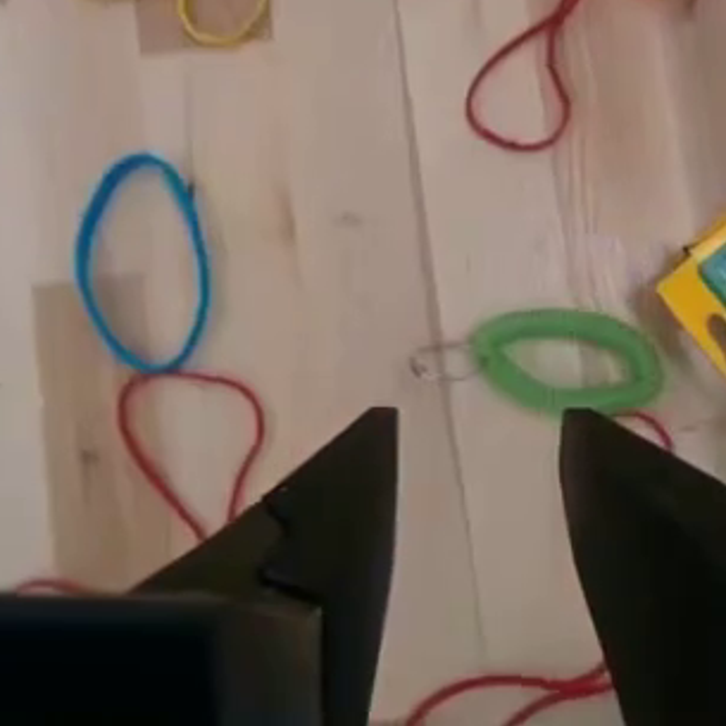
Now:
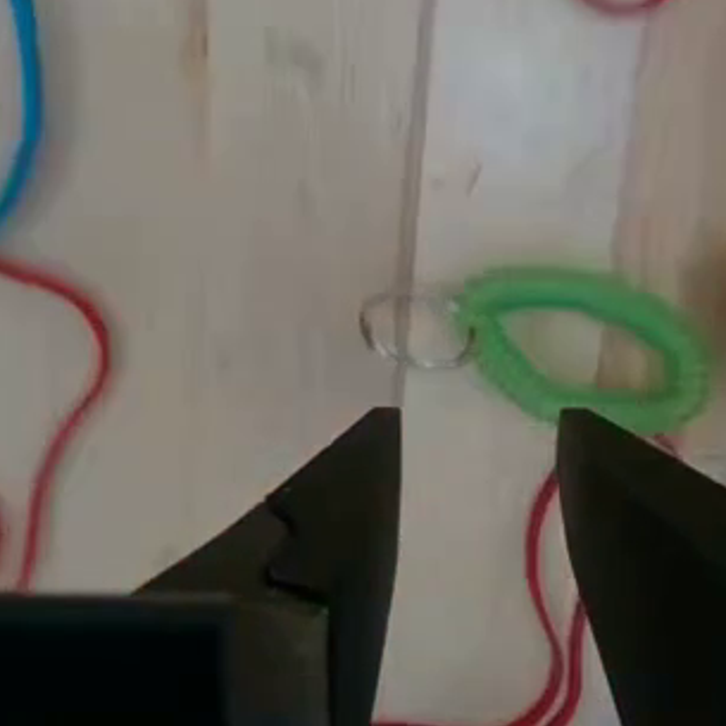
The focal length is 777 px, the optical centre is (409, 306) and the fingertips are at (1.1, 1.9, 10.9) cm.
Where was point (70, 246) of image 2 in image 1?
[232, 355]
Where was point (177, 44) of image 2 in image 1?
[278, 230]
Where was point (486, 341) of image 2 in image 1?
[496, 366]
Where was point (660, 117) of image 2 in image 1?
[578, 204]
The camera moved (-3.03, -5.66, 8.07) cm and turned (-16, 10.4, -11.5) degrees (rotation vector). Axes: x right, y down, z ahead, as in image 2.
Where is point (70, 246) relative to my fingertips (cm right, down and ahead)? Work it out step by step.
In image 1: (232, 355)
Lens distortion: small
Without the rotation = (232, 355) rotated by (16, -10.4, 11.5) degrees = (84, 77)
Shift in y = 77 - 246 = -169 px
Pixels from centre = 77 - 306 = -229 px
Depth = (focal length × move down - pixels from centre × move ahead) / shift = (777 × (-5.66) - (-229) × 8.07) / (-169) = (-4397.82 - (-1848.03)) / (-169) = -2549.79 / (-169) = 15.1 cm
Right of the camera = (x - centre x) × depth / focal length = (70 - 409) × 15.1 / 777 = -6.6 cm
Down from the camera = (y - centre y) × depth / focal length = (246 - 306) × 15.1 / 777 = -1.2 cm
Offset = (right, down, depth) - fingertips = (-6.6, -1.2, 15.1) - (1.1, 1.9, 10.9) = (-7.7, -3.1, 4.2) cm
Between the fingers? no
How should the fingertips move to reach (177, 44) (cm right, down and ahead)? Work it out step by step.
In image 1: (278, 230)
Lens distortion: small
Without the rotation = (278, 230) rotated by (16, -10.4, 11.5) degrees = (154, -55)
Shift in y = -55 - 44 = -99 px
Pixels from centre = -55 - 306 = -361 px
Depth = (focal length × move down - pixels from centre × move ahead) / shift = (777 × (-5.66) - (-361) × 8.07) / (-99) = (-4397.82 - (-2913.27)) / (-99) = -1484.55 / (-99) = 15.0 cm
Right of the camera = (x - centre x) × depth / focal length = (177 - 409) × 15.0 / 777 = -4.5 cm
Down from the camera = (y - centre y) × depth / focal length = (44 - 306) × 15.0 / 777 = -5.1 cm
Offset = (right, down, depth) - fingertips = (-4.5, -5.1, 15.0) - (1.1, 1.9, 10.9) = (-5.6, -7.0, 4.1) cm
Between the fingers? no
